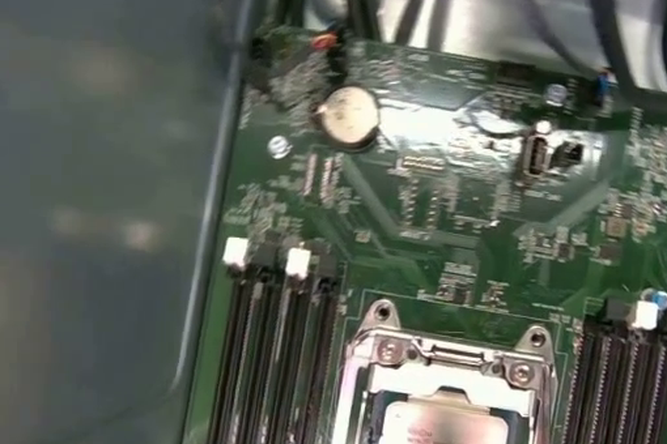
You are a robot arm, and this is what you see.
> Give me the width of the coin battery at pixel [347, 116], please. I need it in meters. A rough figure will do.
Looks like 0.02 m.
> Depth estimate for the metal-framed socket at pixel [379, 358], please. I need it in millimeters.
I'd say 181 mm.
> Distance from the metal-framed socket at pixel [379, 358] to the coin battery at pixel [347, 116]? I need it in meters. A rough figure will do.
My estimate is 0.09 m.
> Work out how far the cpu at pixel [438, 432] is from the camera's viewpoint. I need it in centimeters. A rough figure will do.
About 18 cm from the camera.
